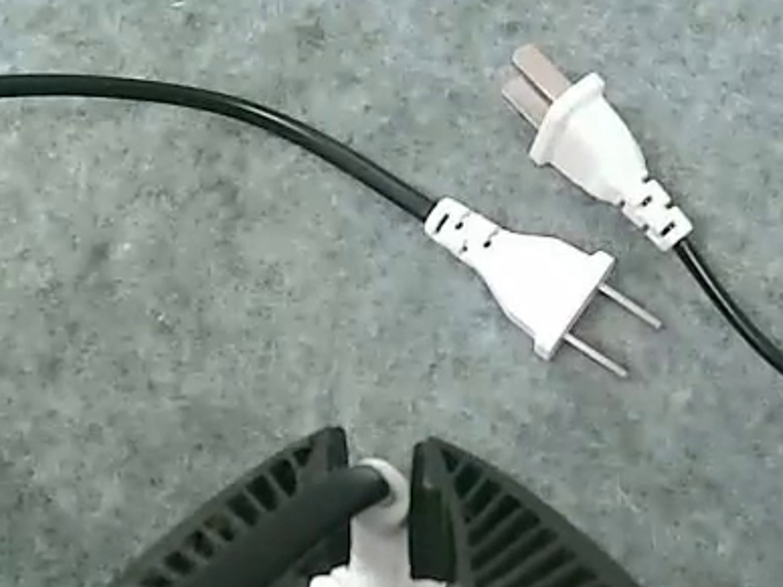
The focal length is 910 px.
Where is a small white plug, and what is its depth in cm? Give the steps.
Pixel: (585, 138)
Edge pixels: (558, 170), (627, 127)
Size in the image = sqrt((627 - 558)^2 + (170 - 127)^2) = 81 px
True size ≈ 1.8 cm
Distance = focal length * true size / size in the image = 910 * 1.8 / 81 = 20.2 cm
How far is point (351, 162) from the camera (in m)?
0.21
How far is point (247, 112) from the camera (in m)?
0.21
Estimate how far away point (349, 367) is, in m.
0.20
